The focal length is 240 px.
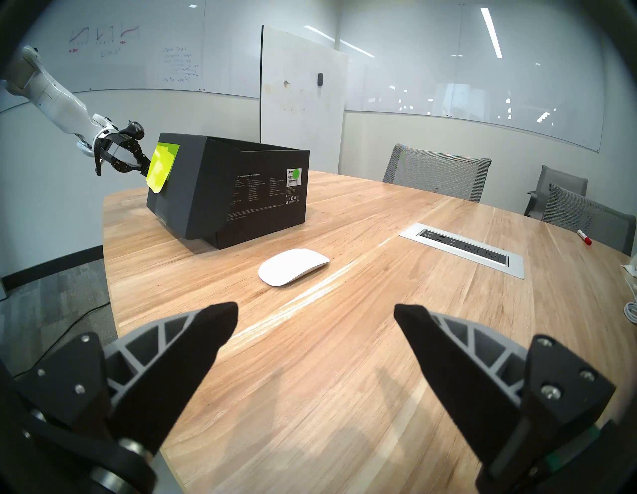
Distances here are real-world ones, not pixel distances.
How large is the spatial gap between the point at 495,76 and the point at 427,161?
5.848ft

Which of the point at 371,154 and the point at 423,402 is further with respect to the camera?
the point at 371,154

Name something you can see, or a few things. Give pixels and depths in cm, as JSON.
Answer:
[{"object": "mouse", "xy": [292, 267], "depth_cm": 33.2}, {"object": "box", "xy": [241, 185], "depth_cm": 39.1}]

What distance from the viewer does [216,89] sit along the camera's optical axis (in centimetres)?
195.4

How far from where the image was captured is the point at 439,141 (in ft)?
7.609

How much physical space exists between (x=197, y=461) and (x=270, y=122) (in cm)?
235.8

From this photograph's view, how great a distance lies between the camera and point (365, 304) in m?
0.297

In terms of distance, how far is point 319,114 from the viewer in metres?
2.473

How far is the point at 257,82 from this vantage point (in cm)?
219.1

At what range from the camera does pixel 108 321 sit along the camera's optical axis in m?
1.159

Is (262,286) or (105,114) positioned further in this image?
(105,114)

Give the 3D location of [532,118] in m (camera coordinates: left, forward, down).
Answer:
(-1.922, 1.736, -1.079)

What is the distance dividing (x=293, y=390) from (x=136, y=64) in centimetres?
232.3

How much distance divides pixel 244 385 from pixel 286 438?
5.6 centimetres

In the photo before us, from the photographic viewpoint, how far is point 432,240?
49.9 centimetres

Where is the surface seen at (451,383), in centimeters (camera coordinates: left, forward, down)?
(-4.2, 6.7, 4.4)

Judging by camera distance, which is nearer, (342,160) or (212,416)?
(212,416)

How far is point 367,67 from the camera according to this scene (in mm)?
2552
